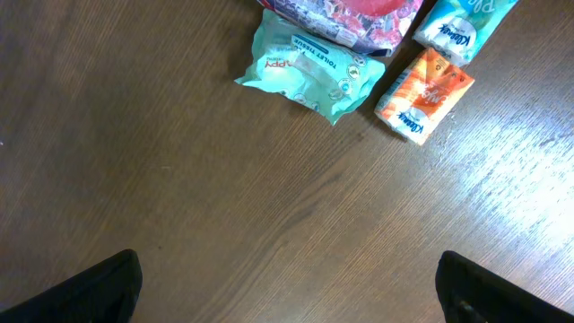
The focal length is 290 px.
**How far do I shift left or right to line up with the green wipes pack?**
1.6 centimeters to the right

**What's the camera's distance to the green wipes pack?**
approximately 25.7 centimeters

